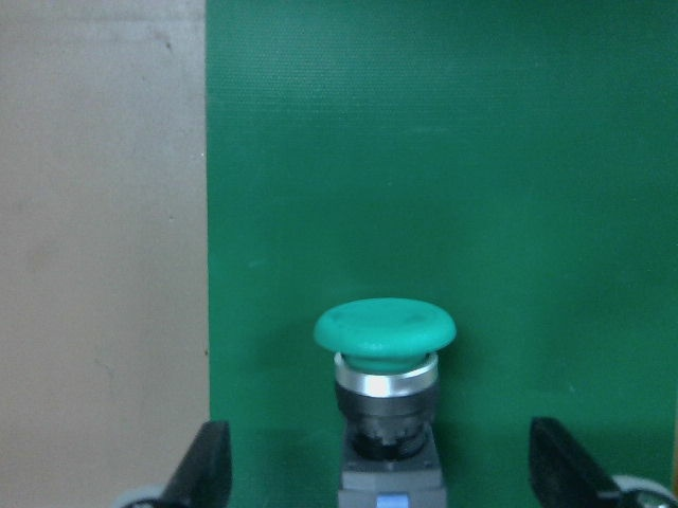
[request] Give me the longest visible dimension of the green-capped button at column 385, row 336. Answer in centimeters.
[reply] 4.3 centimeters
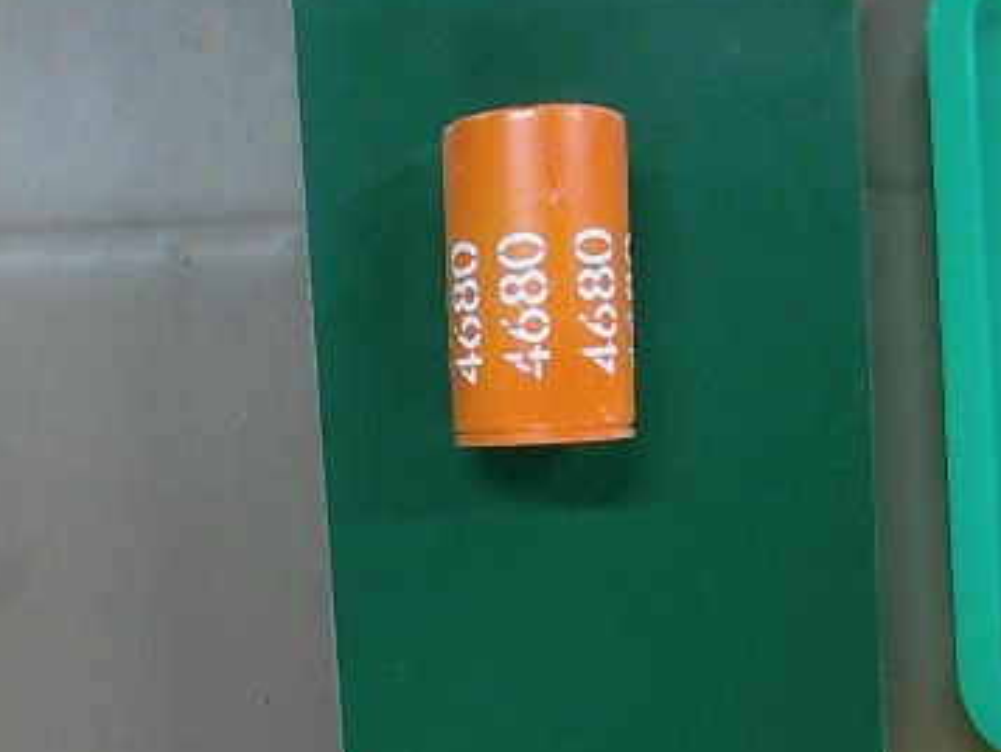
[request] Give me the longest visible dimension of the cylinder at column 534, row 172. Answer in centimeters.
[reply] 8.2 centimeters
